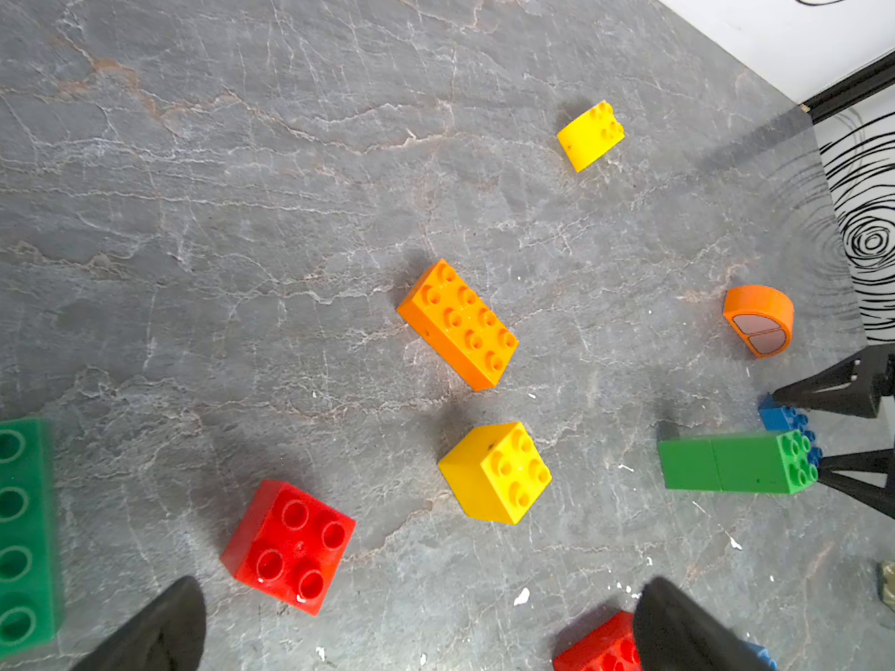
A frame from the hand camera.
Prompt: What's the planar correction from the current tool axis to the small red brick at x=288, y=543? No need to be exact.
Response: left by 46 mm, down by 38 mm

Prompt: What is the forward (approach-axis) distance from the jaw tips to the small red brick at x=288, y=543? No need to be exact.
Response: 44 mm

